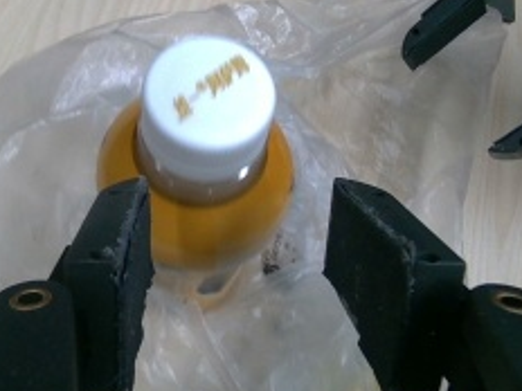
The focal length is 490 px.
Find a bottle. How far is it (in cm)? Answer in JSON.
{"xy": [196, 135], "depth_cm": 10.3}
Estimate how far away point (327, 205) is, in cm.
25.5
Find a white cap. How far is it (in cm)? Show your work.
Pixel: (210, 82)
Edges: (199, 181), (215, 38)
Apparent size = √((215 - 199)² + (181 - 38)²) = 144 px
Actual size ≈ 3.3 cm
Depth = focal length · actual size / apparent size = 490 · 3.3 / 144 = 11.2 cm
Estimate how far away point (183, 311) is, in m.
0.233
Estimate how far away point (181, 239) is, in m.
0.132
